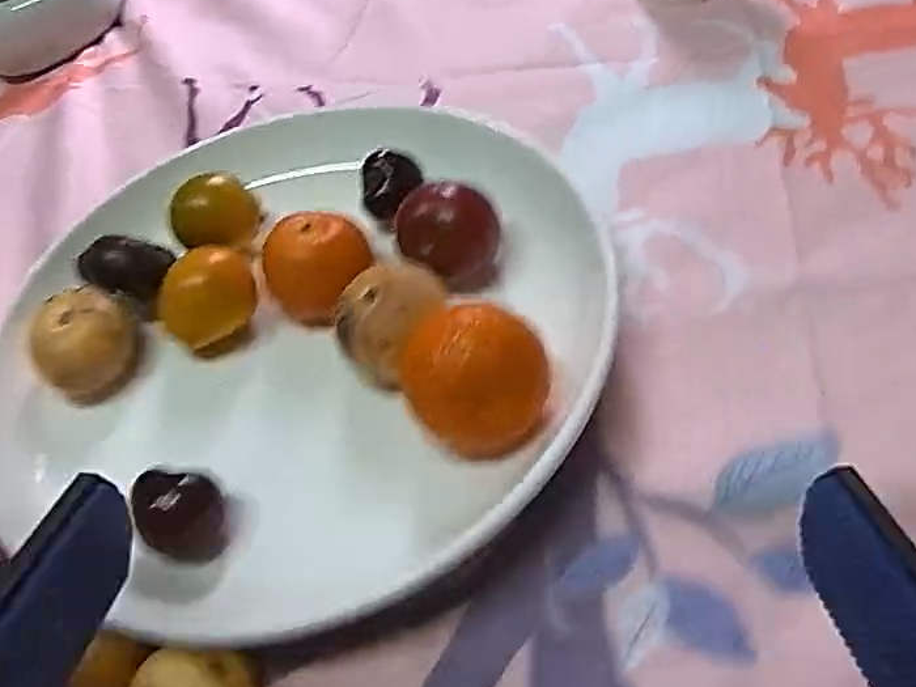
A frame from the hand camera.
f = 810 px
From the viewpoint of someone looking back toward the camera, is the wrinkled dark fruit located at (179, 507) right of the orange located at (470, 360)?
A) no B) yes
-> B)
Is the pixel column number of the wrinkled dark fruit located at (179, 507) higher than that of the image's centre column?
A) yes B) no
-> B)
